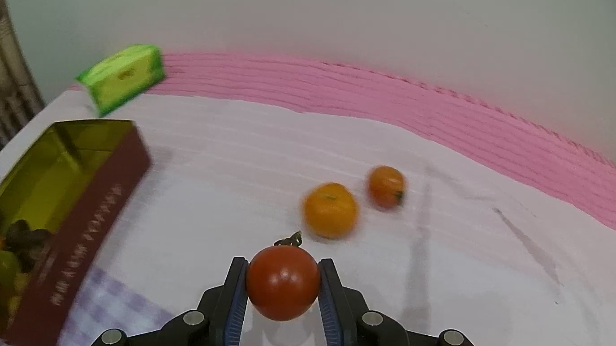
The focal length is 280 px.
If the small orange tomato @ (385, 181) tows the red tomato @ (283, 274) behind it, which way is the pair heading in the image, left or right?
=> right
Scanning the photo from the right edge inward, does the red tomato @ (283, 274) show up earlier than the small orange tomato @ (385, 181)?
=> no
